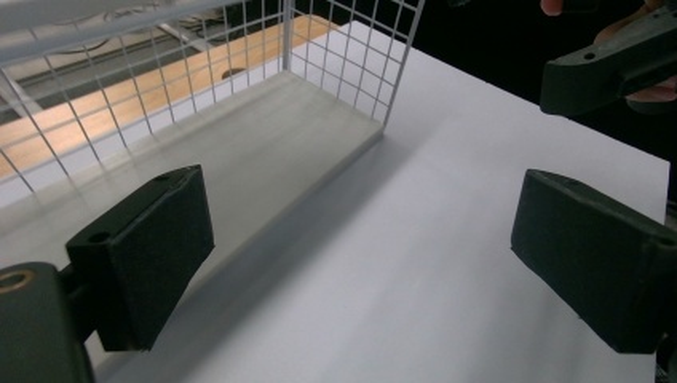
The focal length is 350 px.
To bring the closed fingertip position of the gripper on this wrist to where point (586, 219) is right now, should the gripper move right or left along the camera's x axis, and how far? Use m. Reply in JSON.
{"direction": "right", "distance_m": 0.043}

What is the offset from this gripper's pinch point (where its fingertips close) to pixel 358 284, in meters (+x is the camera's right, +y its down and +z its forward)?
(0.006, 0.066, 0.161)

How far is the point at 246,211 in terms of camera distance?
287 millimetres

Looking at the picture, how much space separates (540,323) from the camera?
0.275 meters

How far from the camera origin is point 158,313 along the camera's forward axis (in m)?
0.071

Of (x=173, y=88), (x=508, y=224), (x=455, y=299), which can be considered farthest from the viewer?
(x=173, y=88)

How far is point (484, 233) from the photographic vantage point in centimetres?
33.0

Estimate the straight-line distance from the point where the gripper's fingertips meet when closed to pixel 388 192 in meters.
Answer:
0.237

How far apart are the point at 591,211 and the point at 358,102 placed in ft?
1.269

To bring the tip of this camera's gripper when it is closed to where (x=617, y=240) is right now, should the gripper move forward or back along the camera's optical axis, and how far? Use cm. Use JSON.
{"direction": "back", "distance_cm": 4.7}

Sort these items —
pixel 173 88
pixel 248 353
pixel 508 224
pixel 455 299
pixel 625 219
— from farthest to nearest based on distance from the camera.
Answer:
pixel 173 88
pixel 508 224
pixel 455 299
pixel 248 353
pixel 625 219

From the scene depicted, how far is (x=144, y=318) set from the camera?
6.7cm

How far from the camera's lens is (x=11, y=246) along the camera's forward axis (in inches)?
9.36

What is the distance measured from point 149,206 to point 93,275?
0.052 ft

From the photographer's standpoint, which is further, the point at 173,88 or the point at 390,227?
the point at 173,88

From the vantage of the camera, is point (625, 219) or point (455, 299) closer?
point (625, 219)

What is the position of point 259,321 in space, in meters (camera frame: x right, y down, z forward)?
(-0.056, 0.091, 0.244)

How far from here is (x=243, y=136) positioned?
0.346 meters

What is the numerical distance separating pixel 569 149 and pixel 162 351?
1.611 feet

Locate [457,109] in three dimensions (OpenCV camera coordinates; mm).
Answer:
(160, -111, 466)

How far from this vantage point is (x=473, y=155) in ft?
1.328

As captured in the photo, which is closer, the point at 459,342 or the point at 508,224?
the point at 459,342

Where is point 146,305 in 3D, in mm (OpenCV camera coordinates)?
(-38, 22, 67)

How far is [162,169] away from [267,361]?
18.6 cm

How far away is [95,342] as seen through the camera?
0.680 ft

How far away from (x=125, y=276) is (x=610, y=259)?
9.2 cm

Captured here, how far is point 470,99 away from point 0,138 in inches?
21.16
